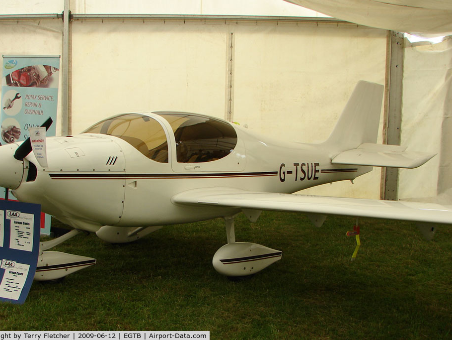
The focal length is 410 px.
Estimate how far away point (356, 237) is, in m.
3.432
